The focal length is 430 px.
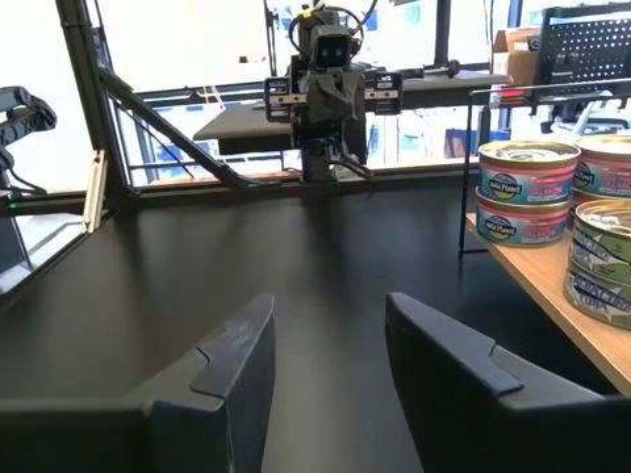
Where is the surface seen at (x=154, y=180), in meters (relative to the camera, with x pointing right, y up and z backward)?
(-0.290, 0.101, -0.760)

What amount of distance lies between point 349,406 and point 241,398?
25.7 cm

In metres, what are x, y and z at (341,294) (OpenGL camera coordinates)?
(0.025, -0.059, -0.437)

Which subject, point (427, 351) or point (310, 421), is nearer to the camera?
point (427, 351)

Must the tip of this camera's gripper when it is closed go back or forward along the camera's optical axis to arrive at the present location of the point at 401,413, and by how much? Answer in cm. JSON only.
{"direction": "forward", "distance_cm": 18.3}

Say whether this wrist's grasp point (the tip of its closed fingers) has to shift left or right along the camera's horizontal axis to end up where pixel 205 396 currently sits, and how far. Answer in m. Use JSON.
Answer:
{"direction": "left", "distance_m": 0.021}

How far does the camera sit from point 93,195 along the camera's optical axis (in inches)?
26.25

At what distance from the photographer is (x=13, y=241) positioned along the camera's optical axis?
618 mm

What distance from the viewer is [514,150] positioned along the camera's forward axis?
42.1 cm

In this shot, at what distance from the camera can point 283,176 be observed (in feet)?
2.578

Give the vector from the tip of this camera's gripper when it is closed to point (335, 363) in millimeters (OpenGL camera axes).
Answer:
(10, -82, -233)

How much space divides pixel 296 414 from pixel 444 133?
8.918ft

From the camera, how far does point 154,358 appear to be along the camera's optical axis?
0.360 m

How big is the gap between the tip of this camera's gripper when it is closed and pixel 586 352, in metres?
0.257

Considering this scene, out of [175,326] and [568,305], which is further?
[175,326]

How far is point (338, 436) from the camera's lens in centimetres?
27.8

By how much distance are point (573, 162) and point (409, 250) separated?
19.6 centimetres

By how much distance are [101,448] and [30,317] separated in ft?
1.613

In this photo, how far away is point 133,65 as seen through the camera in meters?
2.817

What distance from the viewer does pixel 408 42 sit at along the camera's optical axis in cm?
293.0

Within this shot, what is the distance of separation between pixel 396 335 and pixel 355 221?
0.526 meters

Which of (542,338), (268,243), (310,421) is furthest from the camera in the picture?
(268,243)

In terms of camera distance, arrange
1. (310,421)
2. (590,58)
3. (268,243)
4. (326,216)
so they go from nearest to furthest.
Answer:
(310,421), (268,243), (326,216), (590,58)

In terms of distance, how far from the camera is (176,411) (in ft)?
0.132

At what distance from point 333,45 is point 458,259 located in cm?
31.0

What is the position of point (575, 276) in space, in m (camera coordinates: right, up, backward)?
(0.187, -0.029, -0.317)

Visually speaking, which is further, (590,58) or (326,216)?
(590,58)
